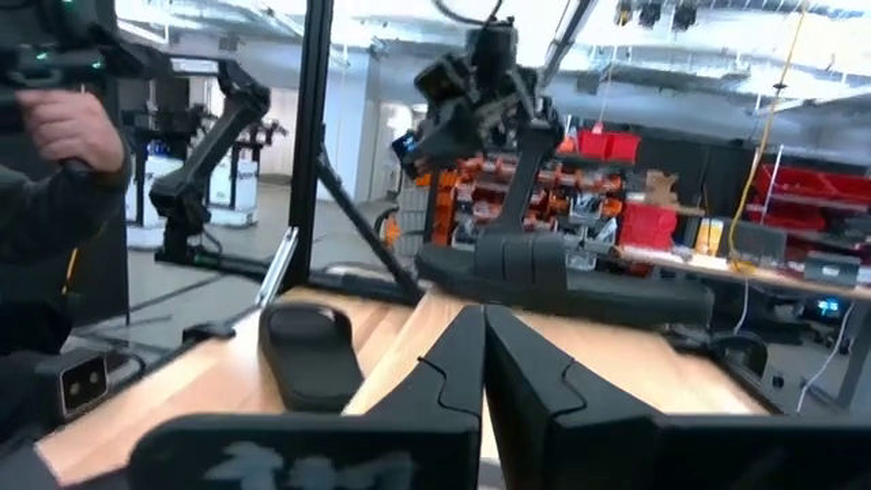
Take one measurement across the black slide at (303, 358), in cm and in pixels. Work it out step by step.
Actual size ≈ 9.8 cm
Edge pixels: (269, 366), (353, 347)
Size in the image = sqrt((353 - 269)^2 + (366 - 347)^2) = 86 px
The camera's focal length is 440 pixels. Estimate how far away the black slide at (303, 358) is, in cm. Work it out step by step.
Depth = focal length * actual size / size in the image = 440 * 9.8 / 86 = 50.1 cm
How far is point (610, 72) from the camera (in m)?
3.781
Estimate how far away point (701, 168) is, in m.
3.561
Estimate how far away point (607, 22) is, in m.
3.529
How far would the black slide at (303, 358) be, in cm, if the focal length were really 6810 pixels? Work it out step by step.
Depth = focal length * actual size / size in the image = 6810 * 9.8 / 86 = 776.0 cm
